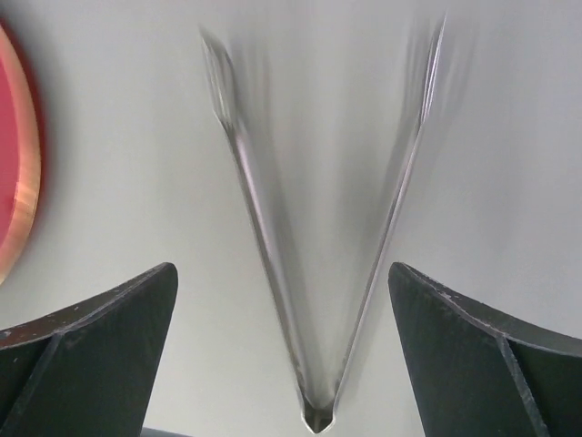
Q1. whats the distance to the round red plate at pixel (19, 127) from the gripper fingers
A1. 10.2 inches from the fingertips.

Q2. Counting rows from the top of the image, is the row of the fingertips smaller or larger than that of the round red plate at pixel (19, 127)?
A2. The row number is larger for the fingertips.

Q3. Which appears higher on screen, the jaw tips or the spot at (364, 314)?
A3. In the photo, the jaw tips appear higher than the spot at (364, 314).

